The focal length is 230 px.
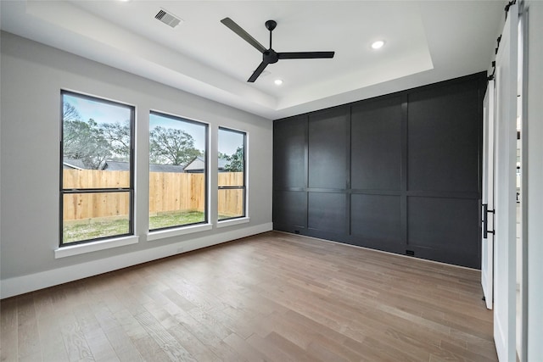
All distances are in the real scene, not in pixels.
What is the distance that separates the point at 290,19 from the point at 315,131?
282cm

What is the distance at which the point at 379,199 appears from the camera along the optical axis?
4320mm

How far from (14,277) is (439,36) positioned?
18.1ft

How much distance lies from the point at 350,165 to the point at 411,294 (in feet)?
8.60

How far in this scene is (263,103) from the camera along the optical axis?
4.97m

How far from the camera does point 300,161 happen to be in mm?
5590

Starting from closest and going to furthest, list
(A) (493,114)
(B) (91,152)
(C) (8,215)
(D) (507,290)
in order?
(D) (507,290), (A) (493,114), (C) (8,215), (B) (91,152)

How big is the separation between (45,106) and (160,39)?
5.48 ft

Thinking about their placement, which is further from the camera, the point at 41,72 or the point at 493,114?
the point at 41,72

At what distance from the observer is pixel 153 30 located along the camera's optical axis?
2953mm

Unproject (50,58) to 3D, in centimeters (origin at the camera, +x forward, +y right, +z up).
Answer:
(283, -276, 152)

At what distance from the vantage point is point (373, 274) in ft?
10.6

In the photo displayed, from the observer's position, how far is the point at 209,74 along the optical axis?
12.8ft

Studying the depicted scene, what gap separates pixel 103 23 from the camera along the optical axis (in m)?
2.75

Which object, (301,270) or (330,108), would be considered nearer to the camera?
(301,270)

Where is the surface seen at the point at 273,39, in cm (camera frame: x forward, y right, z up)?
(314, 3, 196)

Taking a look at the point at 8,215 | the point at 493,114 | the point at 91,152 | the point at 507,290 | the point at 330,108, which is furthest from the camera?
the point at 330,108

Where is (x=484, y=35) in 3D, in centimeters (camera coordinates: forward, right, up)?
(247, 232, 159)

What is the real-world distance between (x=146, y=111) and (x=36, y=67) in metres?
1.28

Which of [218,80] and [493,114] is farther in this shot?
[218,80]

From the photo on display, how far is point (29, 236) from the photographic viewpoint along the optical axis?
2688 millimetres

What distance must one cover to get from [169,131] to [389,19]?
3715mm

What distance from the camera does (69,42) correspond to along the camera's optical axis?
275 cm
